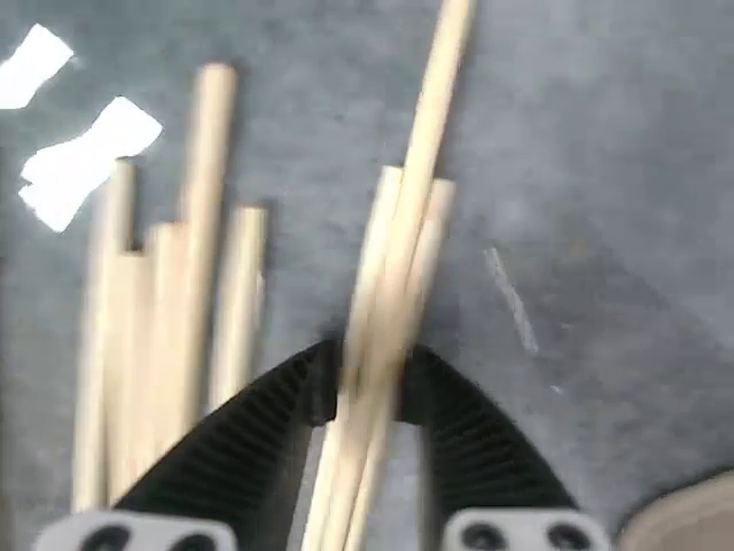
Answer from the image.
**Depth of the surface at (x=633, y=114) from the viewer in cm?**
10.1

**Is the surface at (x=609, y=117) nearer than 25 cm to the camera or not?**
yes

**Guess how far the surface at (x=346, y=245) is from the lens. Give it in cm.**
11.0

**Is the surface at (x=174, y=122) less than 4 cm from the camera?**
no

